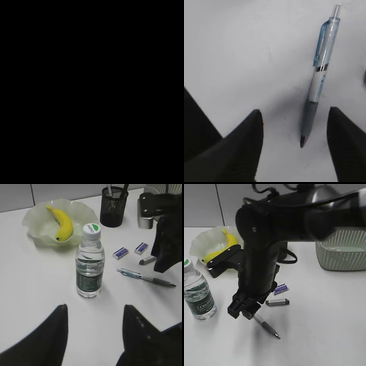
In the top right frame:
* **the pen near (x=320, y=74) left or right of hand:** right
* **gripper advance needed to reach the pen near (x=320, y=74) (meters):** 0.06
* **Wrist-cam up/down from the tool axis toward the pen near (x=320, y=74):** up
